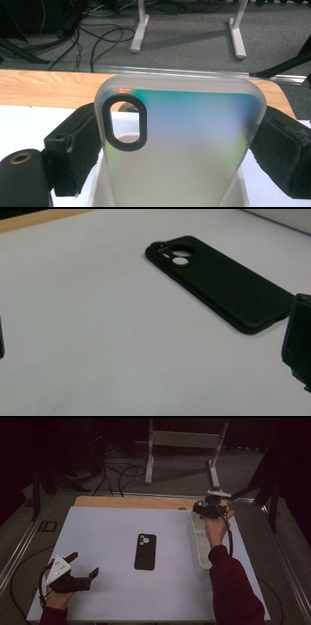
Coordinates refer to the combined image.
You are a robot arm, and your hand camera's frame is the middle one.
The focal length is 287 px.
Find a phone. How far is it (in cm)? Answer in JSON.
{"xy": [219, 283], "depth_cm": 29.0}
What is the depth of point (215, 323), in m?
0.26
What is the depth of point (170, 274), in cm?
31.2
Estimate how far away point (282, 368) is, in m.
0.22
